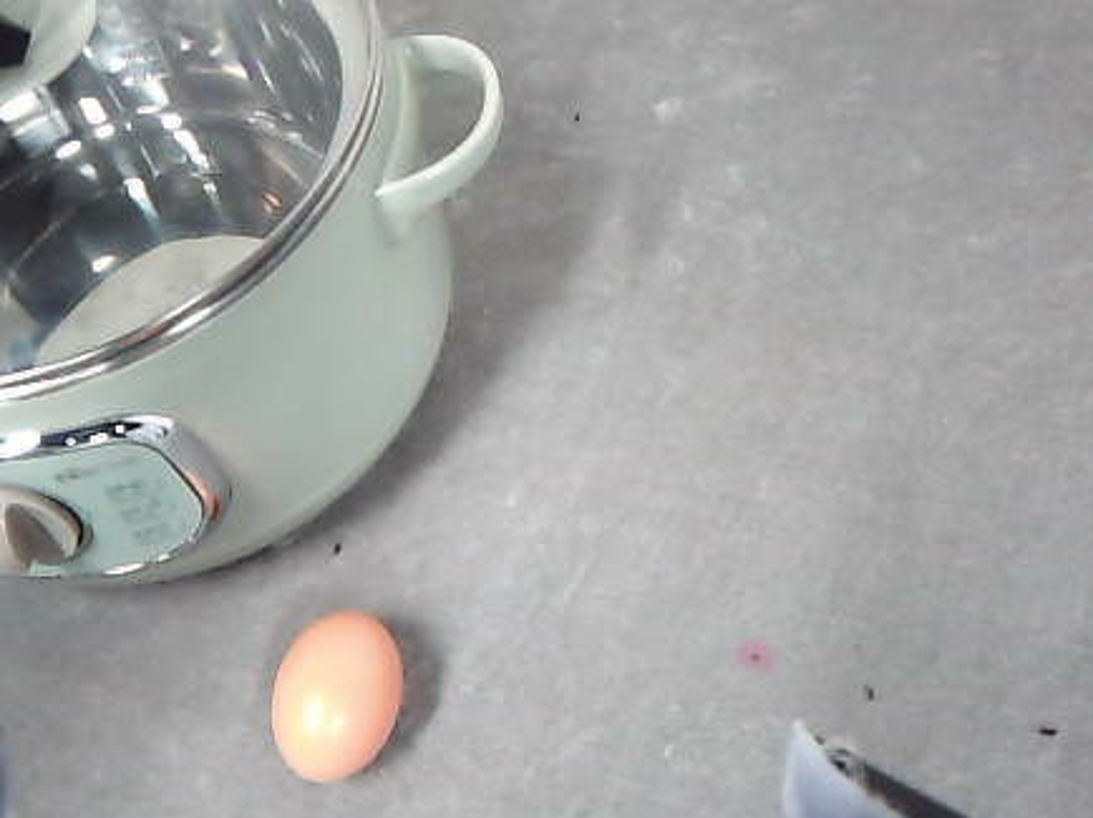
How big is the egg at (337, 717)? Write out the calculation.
Actual size ≈ 5.5 cm
Edge pixels: (337, 612), (337, 778)
Size in pixels = 778 − 612 = 166 px
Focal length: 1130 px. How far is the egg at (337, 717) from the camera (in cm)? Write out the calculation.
Distance from the camera = focal length × actual size ÷ size in pixels = 1130 × 5.5 ÷ 166 = 37.4 cm
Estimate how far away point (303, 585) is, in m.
0.430
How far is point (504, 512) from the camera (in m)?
0.428
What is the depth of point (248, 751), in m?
0.402
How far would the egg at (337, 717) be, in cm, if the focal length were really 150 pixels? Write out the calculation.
Distance from the camera = focal length × actual size ÷ size in pixels = 150 × 5.5 ÷ 166 = 5.0 cm
